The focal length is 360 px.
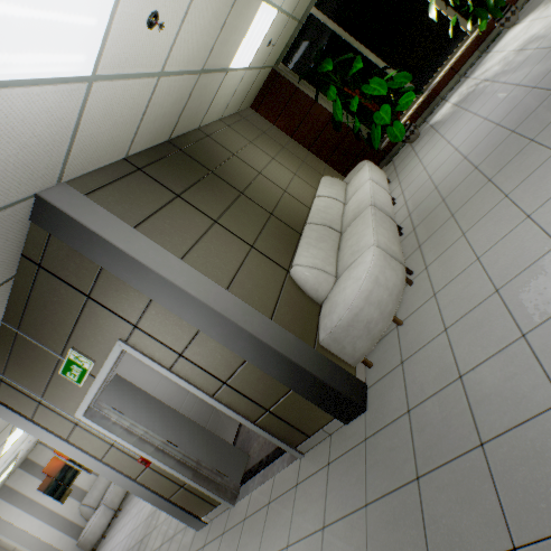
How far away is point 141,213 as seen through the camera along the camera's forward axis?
3.39 m

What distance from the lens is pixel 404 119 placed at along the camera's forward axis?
7.36 meters

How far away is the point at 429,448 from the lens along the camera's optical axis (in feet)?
7.97

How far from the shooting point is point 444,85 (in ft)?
22.8

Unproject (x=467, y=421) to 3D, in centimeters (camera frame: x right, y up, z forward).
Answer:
(119, -89, 228)

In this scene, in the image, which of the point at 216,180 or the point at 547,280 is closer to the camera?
the point at 547,280

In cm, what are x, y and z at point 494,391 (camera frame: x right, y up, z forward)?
(133, -69, 222)

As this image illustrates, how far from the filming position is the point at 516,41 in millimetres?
5204

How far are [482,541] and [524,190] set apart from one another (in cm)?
261

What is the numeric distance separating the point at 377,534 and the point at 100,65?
3658 millimetres

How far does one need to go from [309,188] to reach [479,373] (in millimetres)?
4696

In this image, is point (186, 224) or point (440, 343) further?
point (186, 224)

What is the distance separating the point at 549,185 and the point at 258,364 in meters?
2.83

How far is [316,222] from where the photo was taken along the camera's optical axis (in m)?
5.14

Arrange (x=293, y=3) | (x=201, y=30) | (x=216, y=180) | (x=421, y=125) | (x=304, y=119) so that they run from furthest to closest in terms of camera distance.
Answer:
1. (x=304, y=119)
2. (x=421, y=125)
3. (x=293, y=3)
4. (x=216, y=180)
5. (x=201, y=30)

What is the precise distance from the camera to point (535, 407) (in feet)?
6.39

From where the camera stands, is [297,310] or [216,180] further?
[216,180]

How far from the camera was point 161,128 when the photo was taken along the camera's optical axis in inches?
164

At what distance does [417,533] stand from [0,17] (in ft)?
11.3

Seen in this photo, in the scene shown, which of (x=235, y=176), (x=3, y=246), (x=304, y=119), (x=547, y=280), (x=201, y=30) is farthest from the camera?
(x=304, y=119)

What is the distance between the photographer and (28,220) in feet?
9.69

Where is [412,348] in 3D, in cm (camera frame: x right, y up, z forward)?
(120, -63, 319)

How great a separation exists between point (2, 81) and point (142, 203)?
1676mm
